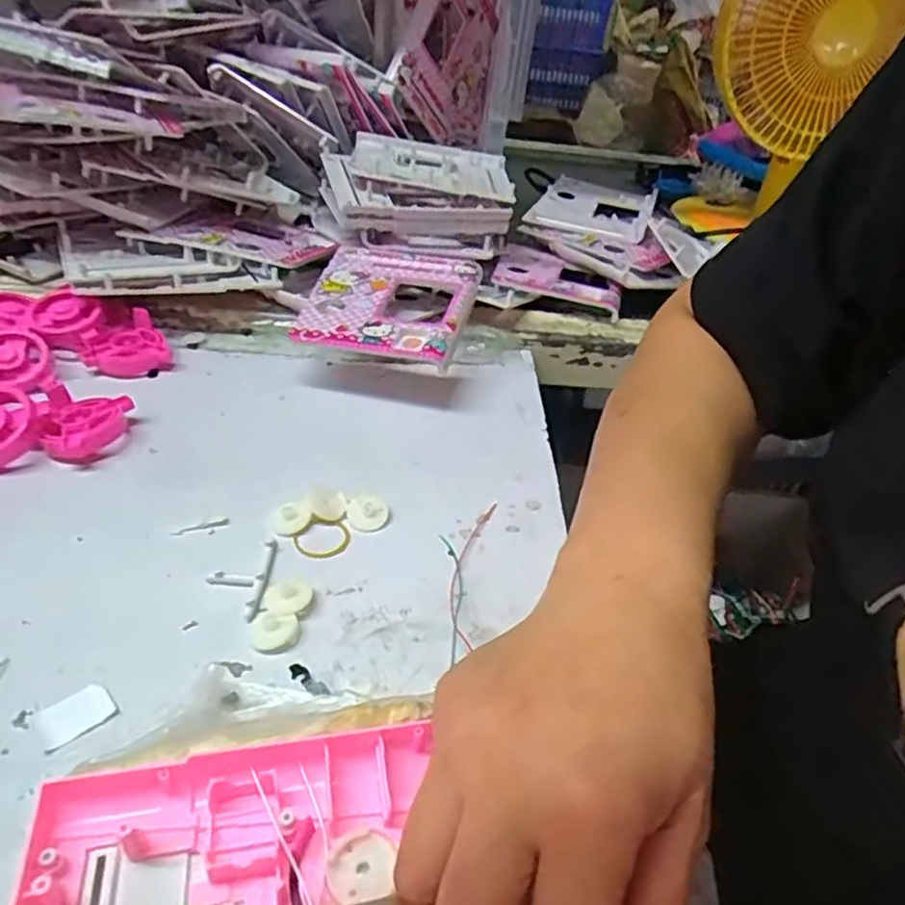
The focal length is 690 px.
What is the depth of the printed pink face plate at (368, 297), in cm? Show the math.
Opposite edges: (312, 287), (468, 318)
Real size ≈ 11.7 cm
Size in pixels = √((468 - 312)² + (318 - 287)²) = 159 px
Depth = focal length × real size / size in pixels = 690 × 11.7 / 159 = 50.8 cm
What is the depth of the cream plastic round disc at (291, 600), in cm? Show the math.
Opposite edges: (264, 597), (314, 597)
Real size ≈ 2.5 cm
Size in pixels = 314 - 264 = 50 px
Depth = focal length × real size / size in pixels = 690 × 2.5 / 50 = 34.5 cm
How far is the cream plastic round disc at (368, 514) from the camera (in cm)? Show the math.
Opposite edges: (345, 514), (390, 514)
Real size ≈ 2.6 cm
Size in pixels = 390 - 345 = 45 px
Depth = focal length × real size / size in pixels = 690 × 2.6 / 45 = 39.9 cm
